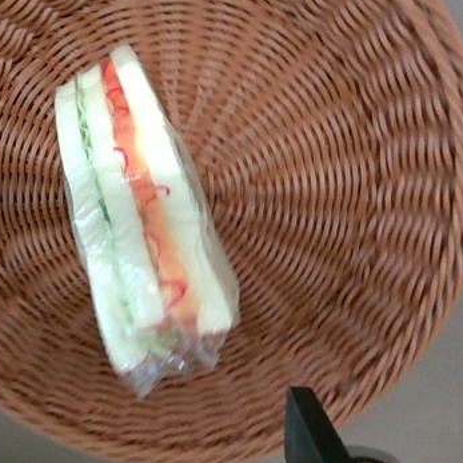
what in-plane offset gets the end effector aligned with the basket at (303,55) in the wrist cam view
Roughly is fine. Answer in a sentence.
Aligning the claw with the basket at (303,55) in the gripper's own frame takes 0.08m right and 0.12m up.

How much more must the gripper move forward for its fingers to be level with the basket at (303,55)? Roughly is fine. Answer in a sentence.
For the fingertips to be even with the basket at (303,55), the arm must advance 0.13m.

